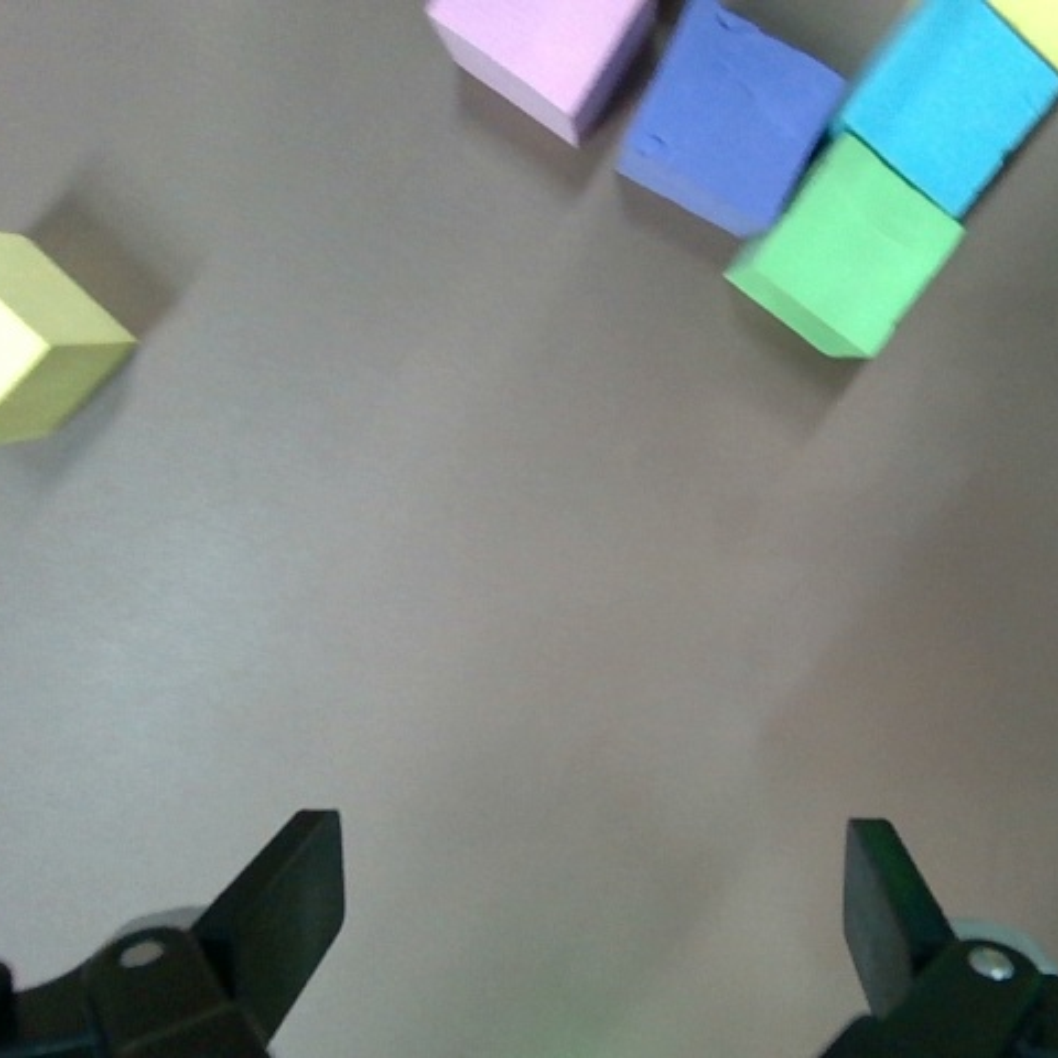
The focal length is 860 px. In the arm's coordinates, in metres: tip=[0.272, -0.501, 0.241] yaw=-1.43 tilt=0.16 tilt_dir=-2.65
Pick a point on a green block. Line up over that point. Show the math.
Green block: at (858, 243)
Where the gripper would land: (596, 545)
Gap right in the picture ≈ 0.104 m
Gap up in the picture ≈ 0.130 m
Picture right, in the arm's axes = (cos(yaw), sin(yaw)) = (cos(-1.43), sin(-1.43)) = (0.140, -0.990)
Picture up, in the arm's axes = (-sin(yaw), cos(yaw)) = (0.990, 0.140)
Move = gap right × picture right + gap up × picture up = 0.104 × (0.140, -0.990) + 0.130 × (0.990, 0.140) = (0.143, -0.085) m
New position = tip + move = (0.272, -0.501) + (0.143, -0.085) = (0.415, -0.586) m
Distance to move = √(0.143² + (-0.085)²) = 0.166 m
Lined up already (within 0.02 m)? 0.166 ≥ 0.02, so no
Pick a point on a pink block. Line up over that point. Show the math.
Pink block: at (556, 56)
Where the gripper would land: (596, 545)
Gap right in the picture ≈ -0.007 m
Gap up in the picture ≈ 0.193 m
Picture right, in the arm's axes = (cos(yaw), sin(yaw)) = (cos(-1.43), sin(-1.43)) = (0.140, -0.990)
Picture up, in the arm's axes = (-sin(yaw), cos(yaw)) = (0.990, 0.140)
Move = gap right × picture right + gap up × picture up = -0.007 × (0.140, -0.990) + 0.193 × (0.990, 0.140) = (0.190, 0.034) m
New position = tip + move = (0.272, -0.501) + (0.190, 0.034) = (0.462, -0.467) m
Distance to move = √(0.190² + 0.034²) = 0.193 m
Lined up already (within 0.02 m)? 0.193 ≥ 0.02, so no
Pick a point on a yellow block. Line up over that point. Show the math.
Yellow block: at (27, 347)
Where the gripper would land: (596, 545)
Gap right in the picture ≈ -0.204 m
Gap up in the picture ≈ 0.098 m
Picture right, in the arm's axes = (cos(yaw), sin(yaw)) = (cos(-1.43), sin(-1.43)) = (0.140, -0.990)
Picture up, in the arm's axes = (-sin(yaw), cos(yaw)) = (0.990, 0.140)
Move = gap right × picture right + gap up × picture up = -0.204 × (0.140, -0.990) + 0.098 × (0.990, 0.140) = (0.068, 0.216) m
New position = tip + move = (0.272, -0.501) + (0.068, 0.216) = (0.340, -0.285) m
Distance to move = √(0.068² + 0.216²) = 0.226 m
Lined up already (within 0.02 m)? 0.226 ≥ 0.02, so no
